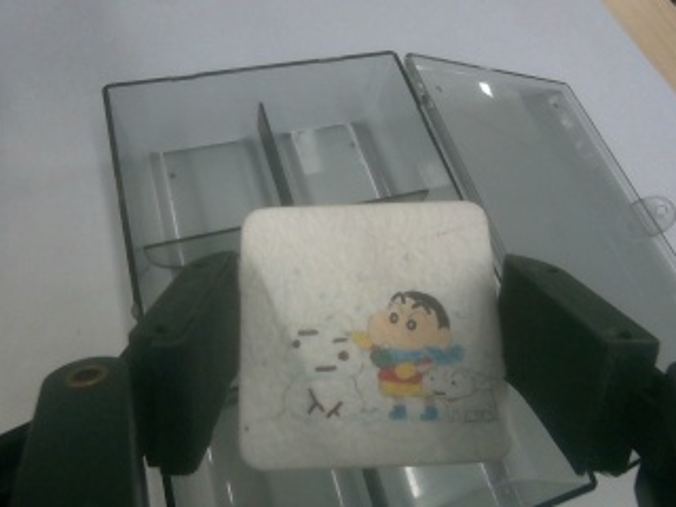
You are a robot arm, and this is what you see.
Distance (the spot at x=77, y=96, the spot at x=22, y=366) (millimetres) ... 134
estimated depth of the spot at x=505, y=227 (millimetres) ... 229
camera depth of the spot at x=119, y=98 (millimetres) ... 179
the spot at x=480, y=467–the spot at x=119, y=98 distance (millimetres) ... 205
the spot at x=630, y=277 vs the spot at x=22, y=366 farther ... spot at x=630, y=277
